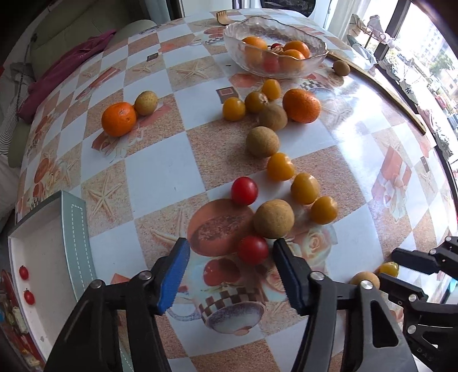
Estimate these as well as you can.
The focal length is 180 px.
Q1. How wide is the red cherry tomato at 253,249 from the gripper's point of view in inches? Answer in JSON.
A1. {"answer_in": 0.8}

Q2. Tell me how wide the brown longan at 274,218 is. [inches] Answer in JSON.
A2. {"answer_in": 1.1}

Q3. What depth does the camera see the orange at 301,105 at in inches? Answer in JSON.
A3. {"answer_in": 5.1}

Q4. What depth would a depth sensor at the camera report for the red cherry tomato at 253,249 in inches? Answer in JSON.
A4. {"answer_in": 4.3}

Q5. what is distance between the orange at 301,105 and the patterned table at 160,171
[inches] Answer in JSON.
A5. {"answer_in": 5.3}

